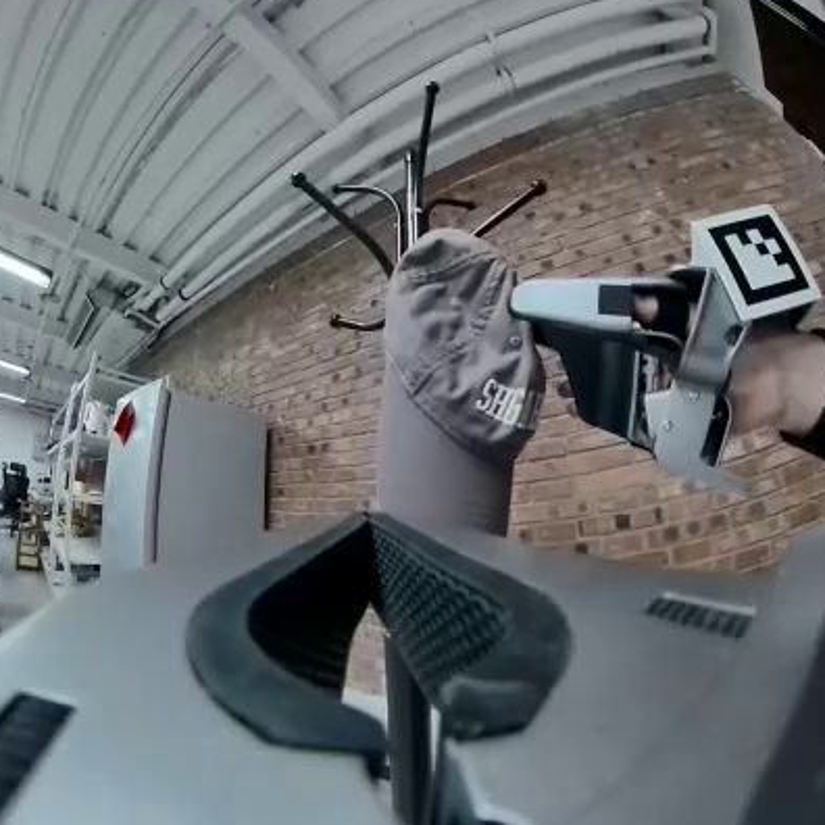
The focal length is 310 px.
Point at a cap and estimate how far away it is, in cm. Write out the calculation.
Pixel: (463, 384)
Endpoints: (386, 375), (544, 385)
Size in the image = √((544 − 386)² + (385 − 375)²) = 158 px
True size ≈ 11.1 cm
Depth = focal length × true size / size in the image = 310 × 11.1 / 158 = 21.8 cm
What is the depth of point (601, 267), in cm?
89.9
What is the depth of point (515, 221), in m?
1.133
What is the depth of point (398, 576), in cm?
8.5
